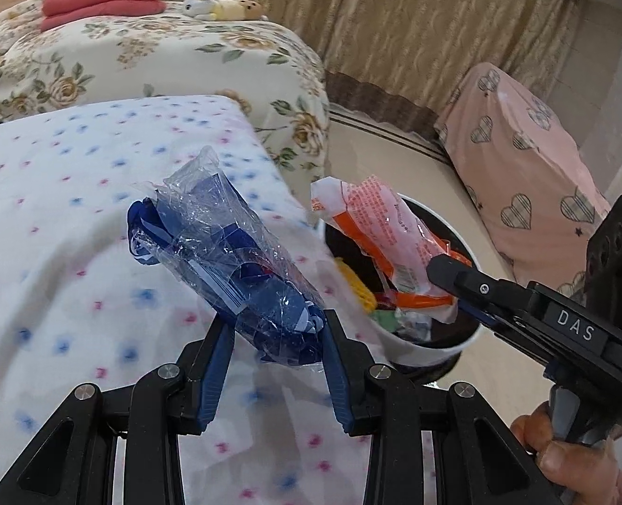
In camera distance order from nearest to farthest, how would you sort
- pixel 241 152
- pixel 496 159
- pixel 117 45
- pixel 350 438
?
pixel 350 438 → pixel 241 152 → pixel 117 45 → pixel 496 159

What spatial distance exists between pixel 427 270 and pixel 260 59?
78.9 centimetres

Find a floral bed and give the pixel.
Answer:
[155, 58]

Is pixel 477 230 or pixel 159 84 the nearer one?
pixel 159 84

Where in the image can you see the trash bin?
(438, 343)

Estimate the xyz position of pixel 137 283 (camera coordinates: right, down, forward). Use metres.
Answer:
(-0.100, 0.019, 0.146)

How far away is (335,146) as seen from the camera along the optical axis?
4.607ft

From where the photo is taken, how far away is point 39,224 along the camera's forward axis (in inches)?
5.51

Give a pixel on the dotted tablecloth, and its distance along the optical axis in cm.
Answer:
(52, 227), 14.4 cm

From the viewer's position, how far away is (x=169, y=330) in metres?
0.137

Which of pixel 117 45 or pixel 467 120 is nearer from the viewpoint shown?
pixel 117 45

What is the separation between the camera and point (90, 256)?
0.145 meters

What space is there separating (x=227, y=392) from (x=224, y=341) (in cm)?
5.1

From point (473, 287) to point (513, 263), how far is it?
4.810 ft

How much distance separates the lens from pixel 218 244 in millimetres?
97

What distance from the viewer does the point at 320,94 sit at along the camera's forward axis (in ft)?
2.608

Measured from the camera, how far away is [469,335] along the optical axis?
0.768 feet

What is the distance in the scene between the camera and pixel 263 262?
0.104m

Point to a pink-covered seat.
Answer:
(523, 160)

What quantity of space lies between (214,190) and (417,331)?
0.303 metres

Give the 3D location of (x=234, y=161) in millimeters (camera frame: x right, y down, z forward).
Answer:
(-67, -81, 243)
